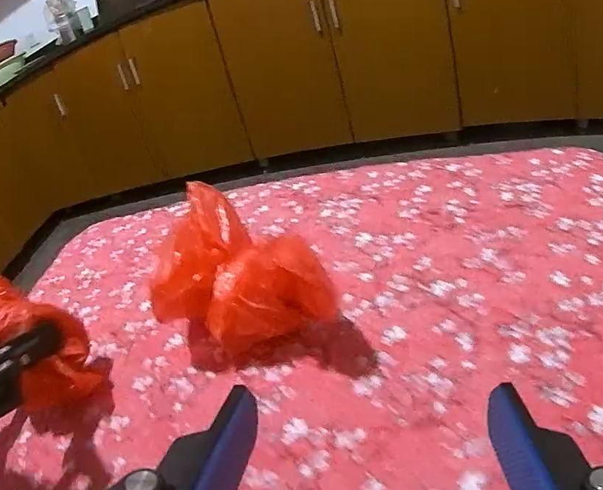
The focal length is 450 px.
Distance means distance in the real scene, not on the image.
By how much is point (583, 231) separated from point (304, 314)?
0.175 meters

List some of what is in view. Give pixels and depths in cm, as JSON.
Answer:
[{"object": "table", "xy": [523, 282], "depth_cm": 21.8}]

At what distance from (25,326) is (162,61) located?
150.8 centimetres

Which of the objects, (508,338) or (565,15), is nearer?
(508,338)

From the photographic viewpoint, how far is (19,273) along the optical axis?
1780 mm

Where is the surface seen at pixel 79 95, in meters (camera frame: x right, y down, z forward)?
(-0.939, -0.625, 1.628)

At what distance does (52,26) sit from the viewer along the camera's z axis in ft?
5.918

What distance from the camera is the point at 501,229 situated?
25.8 cm

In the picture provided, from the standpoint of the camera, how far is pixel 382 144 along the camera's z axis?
161.8 cm

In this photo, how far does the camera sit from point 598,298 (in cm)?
19.1

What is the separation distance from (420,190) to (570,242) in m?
0.122

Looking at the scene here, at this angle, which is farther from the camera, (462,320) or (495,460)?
(462,320)

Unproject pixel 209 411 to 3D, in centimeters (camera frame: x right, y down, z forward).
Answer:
(-4.8, 8.1, 21.0)

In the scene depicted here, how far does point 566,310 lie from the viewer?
0.631 feet

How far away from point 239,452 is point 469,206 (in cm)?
23.9

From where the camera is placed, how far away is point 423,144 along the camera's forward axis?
1.542m

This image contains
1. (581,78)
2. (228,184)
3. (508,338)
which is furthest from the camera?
(228,184)

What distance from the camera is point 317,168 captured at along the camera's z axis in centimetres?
160.2
